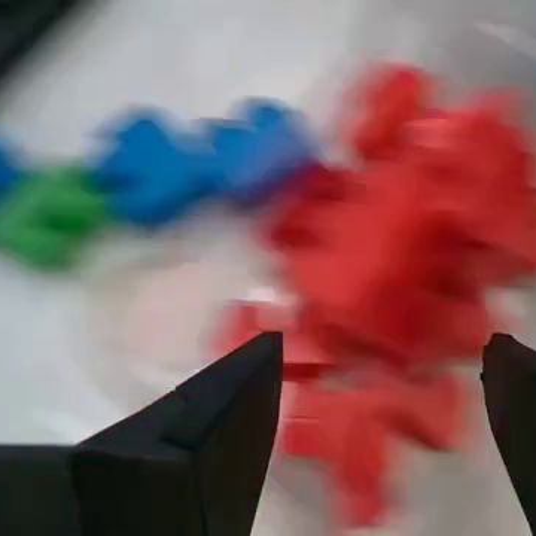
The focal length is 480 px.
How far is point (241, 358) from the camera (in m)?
0.090
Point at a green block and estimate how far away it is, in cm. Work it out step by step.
Pixel: (39, 224)
Edges: (12, 254), (92, 180)
Apparent size = √((92 − 12)² + (254 − 180)²) = 109 px
True size ≈ 6.0 cm
Depth = focal length × true size / apparent size = 480 × 6.0 / 109 = 26.4 cm
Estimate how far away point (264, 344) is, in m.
0.098
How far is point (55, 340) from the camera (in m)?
0.278
